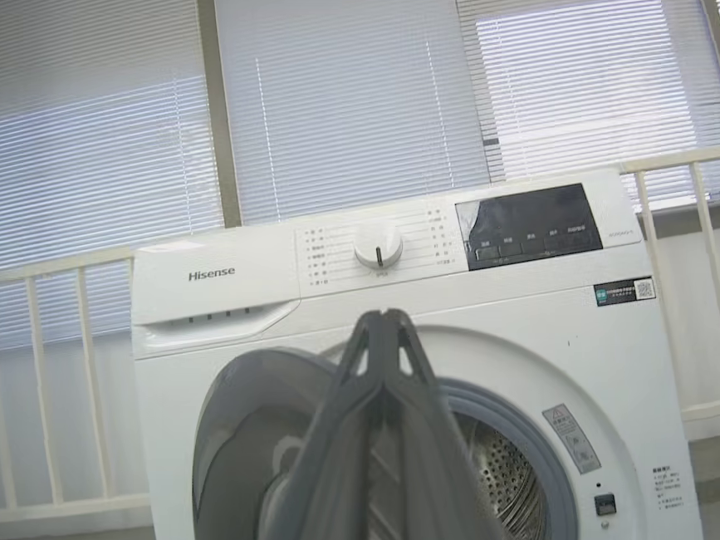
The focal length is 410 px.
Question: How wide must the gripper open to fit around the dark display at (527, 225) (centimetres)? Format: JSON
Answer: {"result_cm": 7.9}

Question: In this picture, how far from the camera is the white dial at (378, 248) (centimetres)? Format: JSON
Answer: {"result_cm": 44.0}

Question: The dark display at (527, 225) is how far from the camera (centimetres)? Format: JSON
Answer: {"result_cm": 45.3}

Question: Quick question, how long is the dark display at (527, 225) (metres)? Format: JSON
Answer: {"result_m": 0.143}

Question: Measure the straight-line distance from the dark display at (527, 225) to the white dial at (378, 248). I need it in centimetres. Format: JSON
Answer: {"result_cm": 16.6}

